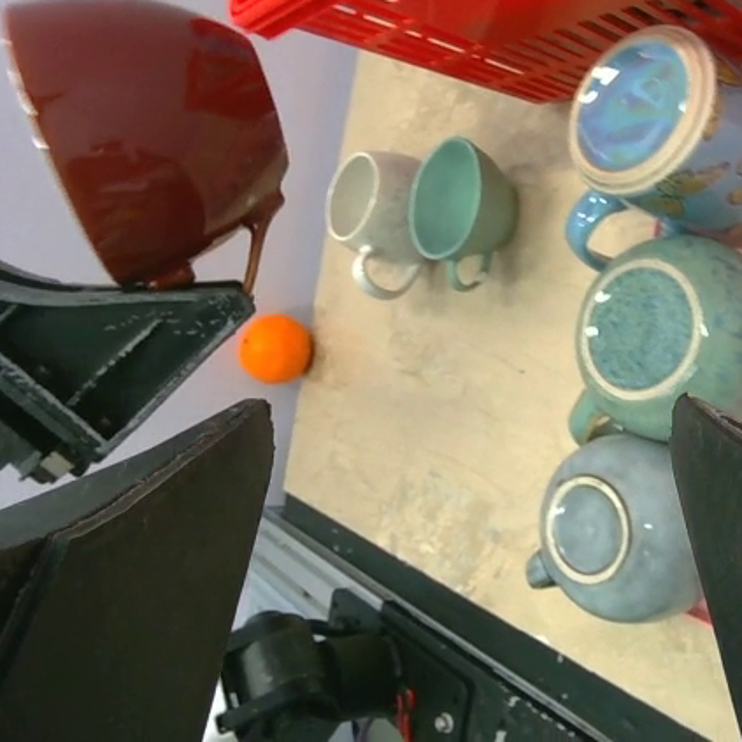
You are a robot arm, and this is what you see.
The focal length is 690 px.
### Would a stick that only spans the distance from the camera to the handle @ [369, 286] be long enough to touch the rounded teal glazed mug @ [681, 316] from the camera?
Yes

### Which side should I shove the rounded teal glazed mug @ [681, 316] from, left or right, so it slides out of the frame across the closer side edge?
Left

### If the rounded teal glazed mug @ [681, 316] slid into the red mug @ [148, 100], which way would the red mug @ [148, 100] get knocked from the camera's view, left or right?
Left

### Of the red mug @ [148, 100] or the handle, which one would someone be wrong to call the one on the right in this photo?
The red mug

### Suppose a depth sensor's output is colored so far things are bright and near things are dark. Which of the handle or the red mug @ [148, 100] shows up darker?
The red mug

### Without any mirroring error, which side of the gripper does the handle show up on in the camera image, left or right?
Left

